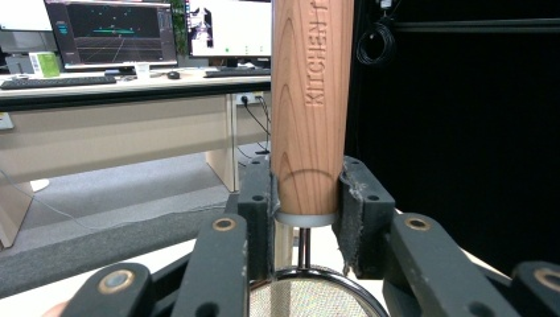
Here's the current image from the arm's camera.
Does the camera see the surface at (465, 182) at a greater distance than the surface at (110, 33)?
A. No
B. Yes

A

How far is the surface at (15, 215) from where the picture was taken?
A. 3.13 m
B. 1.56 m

B

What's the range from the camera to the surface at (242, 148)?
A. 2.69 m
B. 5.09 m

A

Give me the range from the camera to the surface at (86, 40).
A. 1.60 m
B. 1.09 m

A

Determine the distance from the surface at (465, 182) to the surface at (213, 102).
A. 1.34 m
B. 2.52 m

A

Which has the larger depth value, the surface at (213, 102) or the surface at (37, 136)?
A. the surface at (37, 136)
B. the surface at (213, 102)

B

